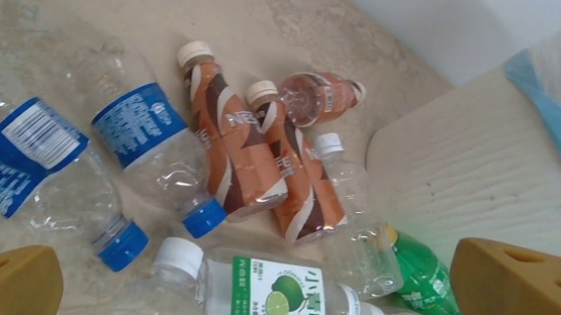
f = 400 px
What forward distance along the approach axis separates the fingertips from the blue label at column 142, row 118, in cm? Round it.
approx. 17 cm
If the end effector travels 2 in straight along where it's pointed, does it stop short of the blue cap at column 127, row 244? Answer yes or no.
yes
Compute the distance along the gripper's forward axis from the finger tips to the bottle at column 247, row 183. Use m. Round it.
approx. 0.18 m
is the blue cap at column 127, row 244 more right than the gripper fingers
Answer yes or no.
no
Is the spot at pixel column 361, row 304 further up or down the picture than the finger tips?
down
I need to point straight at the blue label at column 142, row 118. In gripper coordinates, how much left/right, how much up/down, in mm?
75 mm to the left; 48 mm down
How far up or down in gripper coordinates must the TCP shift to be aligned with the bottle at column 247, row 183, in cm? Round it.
11 cm down
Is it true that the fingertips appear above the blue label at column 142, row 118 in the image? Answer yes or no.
no
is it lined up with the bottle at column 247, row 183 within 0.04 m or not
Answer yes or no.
no
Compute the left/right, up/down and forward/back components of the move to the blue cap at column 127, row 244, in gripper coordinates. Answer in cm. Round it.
8 cm to the left; 11 cm down; 12 cm forward
